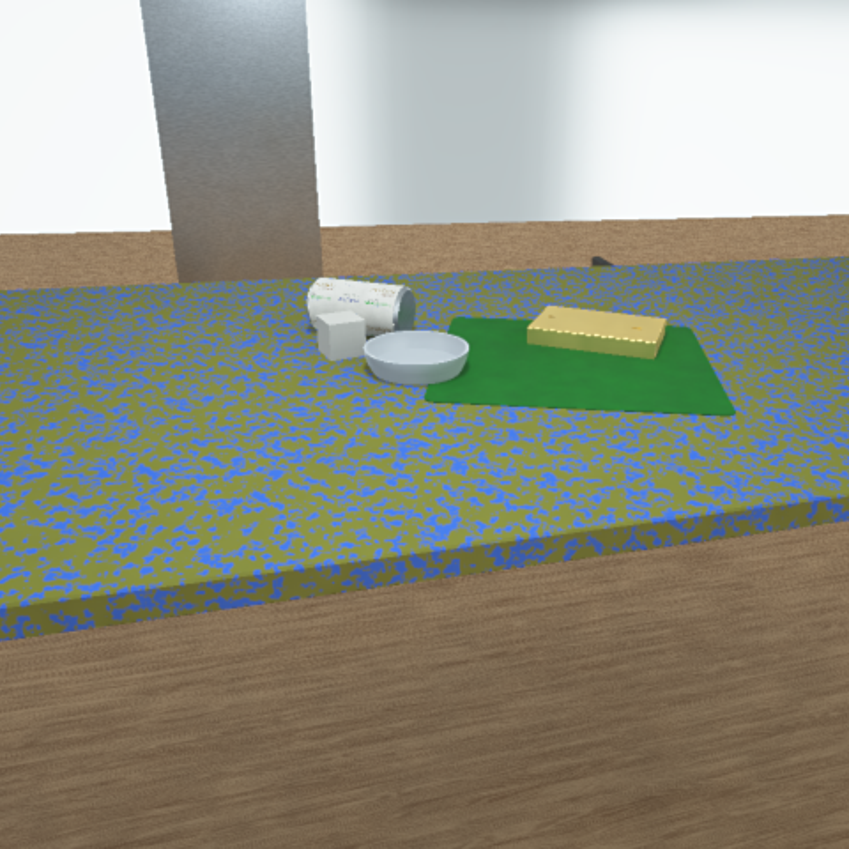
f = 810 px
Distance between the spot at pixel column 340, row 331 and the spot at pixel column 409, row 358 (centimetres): 8.5
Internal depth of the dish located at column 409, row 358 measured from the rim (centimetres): 2.0
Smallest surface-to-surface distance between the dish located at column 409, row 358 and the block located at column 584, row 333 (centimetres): 10.4
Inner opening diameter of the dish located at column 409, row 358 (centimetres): 11.2
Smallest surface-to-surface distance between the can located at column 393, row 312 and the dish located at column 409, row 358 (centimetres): 2.8
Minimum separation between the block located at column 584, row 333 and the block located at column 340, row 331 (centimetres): 20.0
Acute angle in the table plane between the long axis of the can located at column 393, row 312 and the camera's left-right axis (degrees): 21
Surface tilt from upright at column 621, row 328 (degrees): 90
